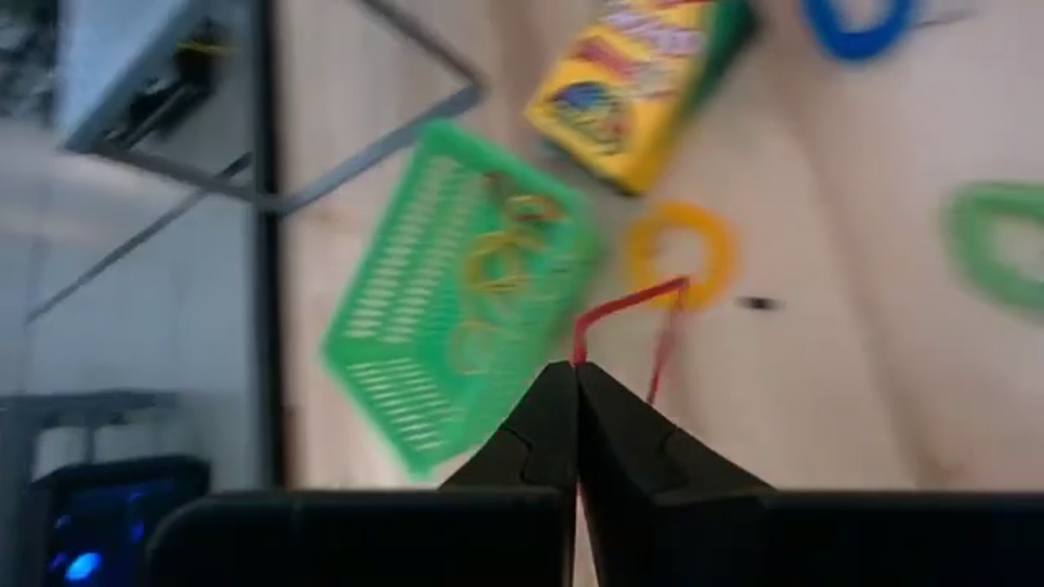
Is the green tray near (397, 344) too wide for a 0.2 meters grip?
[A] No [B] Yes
A
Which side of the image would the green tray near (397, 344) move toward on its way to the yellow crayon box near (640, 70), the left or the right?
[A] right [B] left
A
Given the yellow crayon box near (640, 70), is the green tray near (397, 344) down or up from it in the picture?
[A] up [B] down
B
